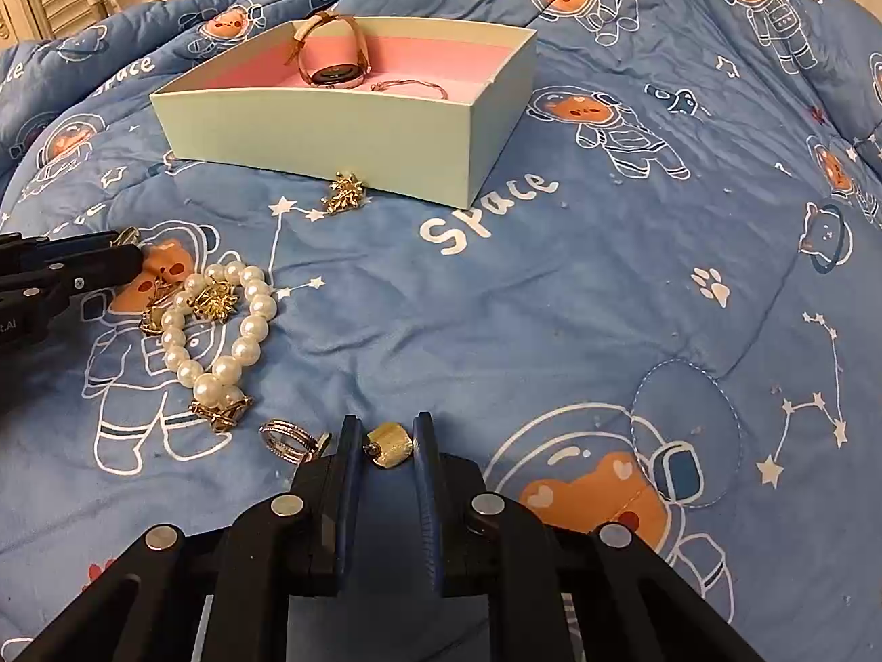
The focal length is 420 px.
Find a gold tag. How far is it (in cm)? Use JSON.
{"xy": [388, 448], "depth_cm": 11.4}
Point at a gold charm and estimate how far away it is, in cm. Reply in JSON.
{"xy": [347, 191], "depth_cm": 18.1}
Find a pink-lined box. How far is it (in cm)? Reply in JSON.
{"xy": [245, 108], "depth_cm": 17.6}
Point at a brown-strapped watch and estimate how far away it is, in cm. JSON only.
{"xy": [339, 74], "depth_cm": 26.6}
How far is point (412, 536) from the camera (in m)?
0.101
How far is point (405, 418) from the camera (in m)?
0.122
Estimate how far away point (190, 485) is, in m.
0.109
